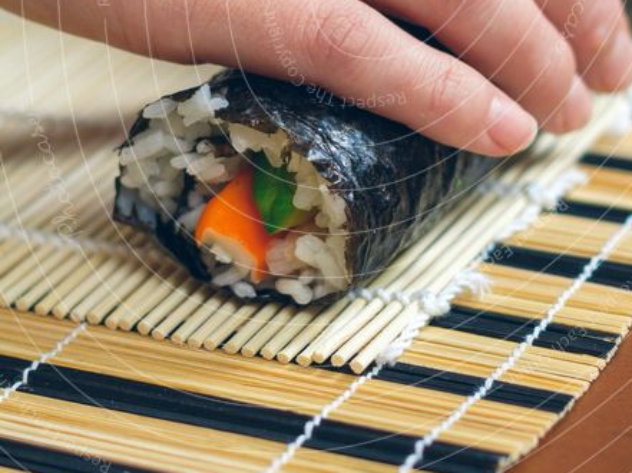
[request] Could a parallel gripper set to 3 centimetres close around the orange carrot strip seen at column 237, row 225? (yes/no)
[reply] yes
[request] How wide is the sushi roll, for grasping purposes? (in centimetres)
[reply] 4.0 centimetres
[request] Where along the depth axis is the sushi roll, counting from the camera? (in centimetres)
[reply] 38.5 centimetres
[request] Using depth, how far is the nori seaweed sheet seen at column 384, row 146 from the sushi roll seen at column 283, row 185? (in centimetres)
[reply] 2.1 centimetres
